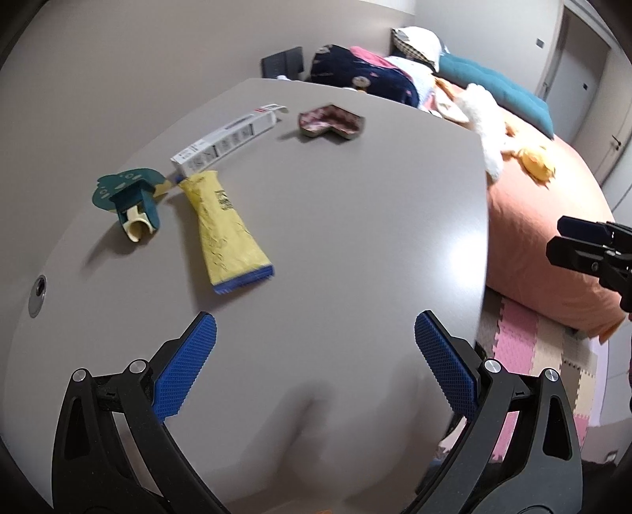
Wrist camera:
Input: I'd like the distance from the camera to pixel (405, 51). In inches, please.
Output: That's 47.5 inches.
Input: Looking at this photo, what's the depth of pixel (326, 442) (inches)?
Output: It's 4.8 inches away.
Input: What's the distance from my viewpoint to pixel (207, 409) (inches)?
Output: 5.1 inches.
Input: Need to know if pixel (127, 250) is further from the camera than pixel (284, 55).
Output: no
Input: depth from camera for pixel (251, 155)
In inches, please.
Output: Estimated at 10.4 inches.
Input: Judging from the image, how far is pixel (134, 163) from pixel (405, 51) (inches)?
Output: That's roughly 71.9 inches.
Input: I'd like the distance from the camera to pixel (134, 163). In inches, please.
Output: Depth: 10.9 inches.
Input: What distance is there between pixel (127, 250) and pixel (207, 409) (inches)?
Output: It's about 6.9 inches.
